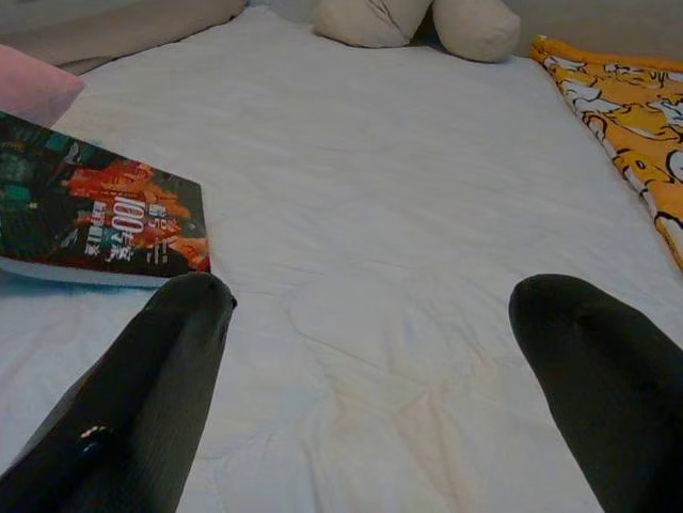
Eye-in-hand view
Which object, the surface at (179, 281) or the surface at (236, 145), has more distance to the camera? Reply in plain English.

The surface at (236, 145) lies farther out.

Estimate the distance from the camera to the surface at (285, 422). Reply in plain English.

Depth: 253 millimeters.

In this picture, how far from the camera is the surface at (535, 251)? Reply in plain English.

421 millimeters or so.

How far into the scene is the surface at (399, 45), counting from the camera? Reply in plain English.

The camera is 972 millimeters from the surface at (399, 45).

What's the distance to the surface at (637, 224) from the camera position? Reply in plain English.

483 millimeters.

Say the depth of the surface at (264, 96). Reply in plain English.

Roughly 658 millimeters from the viewpoint.

